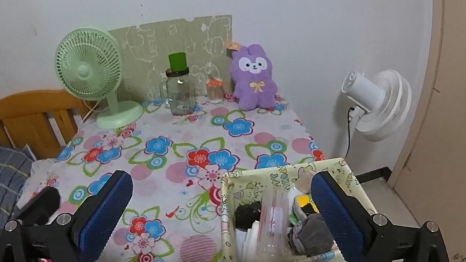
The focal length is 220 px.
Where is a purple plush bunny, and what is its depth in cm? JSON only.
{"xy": [251, 67], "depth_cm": 66.1}
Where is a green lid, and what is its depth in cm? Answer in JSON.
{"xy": [178, 62], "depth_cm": 60.4}
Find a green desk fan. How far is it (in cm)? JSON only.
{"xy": [88, 62], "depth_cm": 48.1}
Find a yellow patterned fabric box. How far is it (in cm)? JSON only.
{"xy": [241, 186], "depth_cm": 30.6}
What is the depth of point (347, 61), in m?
0.769
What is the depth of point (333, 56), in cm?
75.7
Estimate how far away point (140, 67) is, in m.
0.731
